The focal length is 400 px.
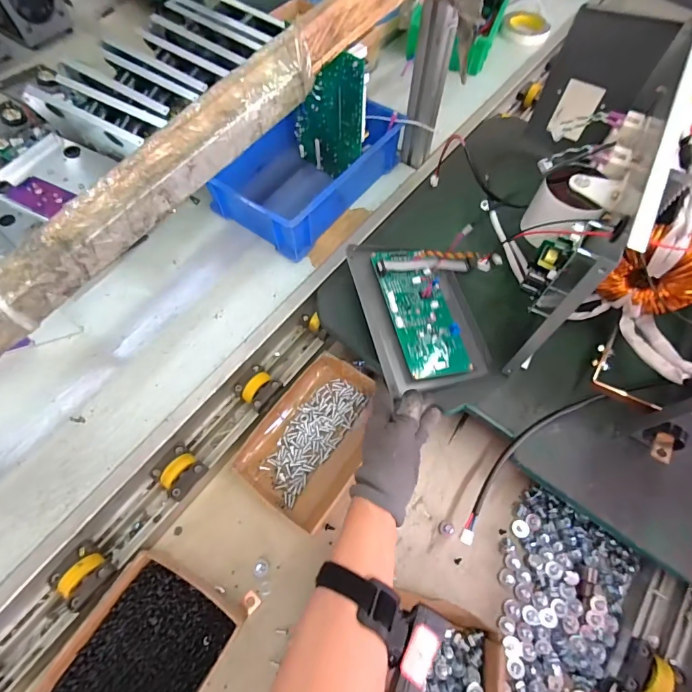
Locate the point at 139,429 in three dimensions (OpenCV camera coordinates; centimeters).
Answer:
(-26.6, 10.7, 51.2)

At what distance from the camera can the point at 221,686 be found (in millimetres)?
459

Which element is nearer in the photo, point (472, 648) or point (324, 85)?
point (472, 648)

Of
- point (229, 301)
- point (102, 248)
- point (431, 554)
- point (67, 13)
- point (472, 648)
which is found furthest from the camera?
point (67, 13)

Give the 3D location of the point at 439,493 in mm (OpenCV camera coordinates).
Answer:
(130, 205, 552)

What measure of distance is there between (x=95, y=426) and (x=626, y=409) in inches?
26.49

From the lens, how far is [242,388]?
0.57m

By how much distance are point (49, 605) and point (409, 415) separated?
479 mm

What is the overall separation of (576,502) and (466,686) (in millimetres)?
241

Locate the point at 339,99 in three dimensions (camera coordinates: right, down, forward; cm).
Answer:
(-0.9, -35.0, 56.7)

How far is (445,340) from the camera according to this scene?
53.0 cm

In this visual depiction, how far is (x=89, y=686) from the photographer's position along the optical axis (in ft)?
1.46

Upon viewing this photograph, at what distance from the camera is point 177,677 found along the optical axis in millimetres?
451

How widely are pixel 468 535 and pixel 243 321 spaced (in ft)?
1.32

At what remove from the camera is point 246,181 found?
0.69 m

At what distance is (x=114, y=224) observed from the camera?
0.866 ft

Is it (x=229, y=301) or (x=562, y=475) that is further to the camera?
(x=229, y=301)

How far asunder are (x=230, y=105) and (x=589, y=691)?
26.67 inches

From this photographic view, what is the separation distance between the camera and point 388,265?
1.865 ft

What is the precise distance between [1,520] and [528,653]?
632 millimetres

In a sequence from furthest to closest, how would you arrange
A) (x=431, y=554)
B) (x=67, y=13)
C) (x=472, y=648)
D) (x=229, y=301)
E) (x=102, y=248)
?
(x=67, y=13) > (x=229, y=301) > (x=431, y=554) > (x=472, y=648) > (x=102, y=248)

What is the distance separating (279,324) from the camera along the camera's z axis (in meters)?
0.58

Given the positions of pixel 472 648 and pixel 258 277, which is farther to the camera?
pixel 258 277
